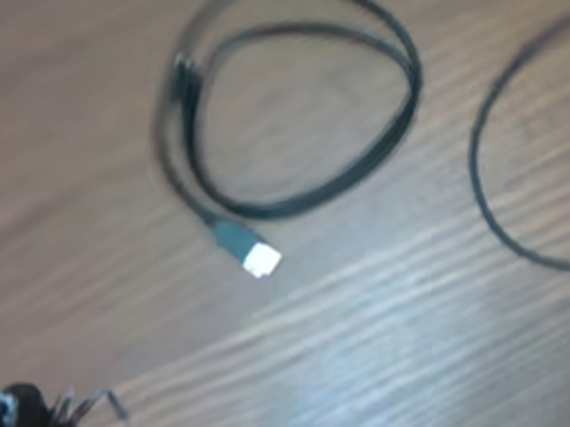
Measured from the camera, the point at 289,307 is 0.416 m away.
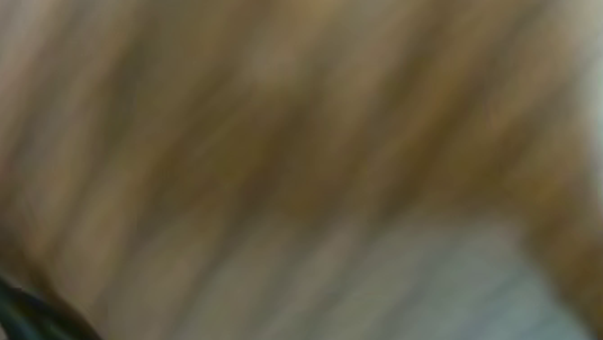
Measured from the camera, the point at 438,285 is 0.092 m away.
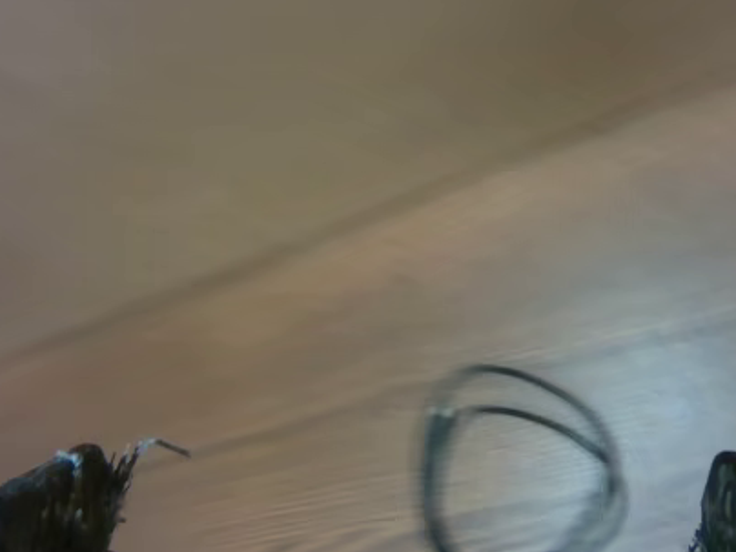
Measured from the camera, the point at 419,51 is 0.358 m away.
